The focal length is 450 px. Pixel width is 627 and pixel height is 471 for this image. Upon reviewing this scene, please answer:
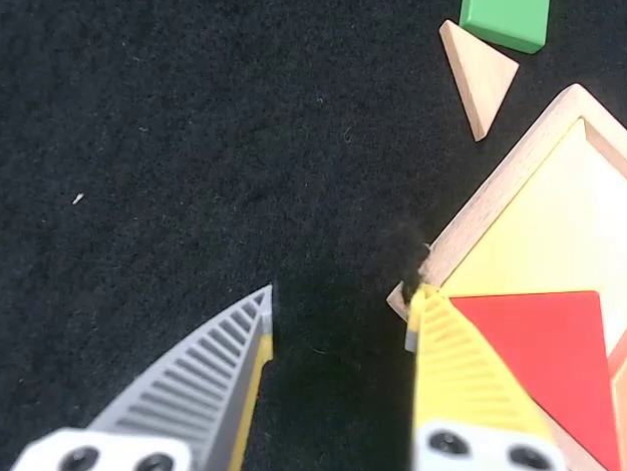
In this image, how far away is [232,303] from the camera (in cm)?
15.3

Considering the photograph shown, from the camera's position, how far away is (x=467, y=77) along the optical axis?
7.04 inches

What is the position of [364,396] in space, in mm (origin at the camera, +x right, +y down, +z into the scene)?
(18, 56, 159)

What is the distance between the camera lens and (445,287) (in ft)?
0.55

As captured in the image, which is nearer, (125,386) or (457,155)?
(125,386)

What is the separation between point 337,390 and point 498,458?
89mm

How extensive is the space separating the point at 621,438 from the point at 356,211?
0.434ft

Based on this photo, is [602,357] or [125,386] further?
[602,357]

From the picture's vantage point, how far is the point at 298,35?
0.17 metres

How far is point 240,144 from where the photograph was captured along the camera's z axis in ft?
0.53

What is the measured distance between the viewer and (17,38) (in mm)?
152

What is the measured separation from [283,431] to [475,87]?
0.15 m

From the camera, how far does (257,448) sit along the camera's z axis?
15.0cm

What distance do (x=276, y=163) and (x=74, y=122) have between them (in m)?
0.07

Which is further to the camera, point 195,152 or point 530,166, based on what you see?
point 530,166

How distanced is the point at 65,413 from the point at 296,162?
0.11 metres

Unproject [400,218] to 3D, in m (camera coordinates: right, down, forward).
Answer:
(0.032, -0.007, 0.170)

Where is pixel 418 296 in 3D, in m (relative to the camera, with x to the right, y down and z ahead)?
(0.030, 0.018, 0.133)

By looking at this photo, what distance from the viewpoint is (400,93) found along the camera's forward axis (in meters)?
0.18

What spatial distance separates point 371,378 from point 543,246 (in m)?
0.08

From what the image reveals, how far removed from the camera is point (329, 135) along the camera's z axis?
0.556 ft
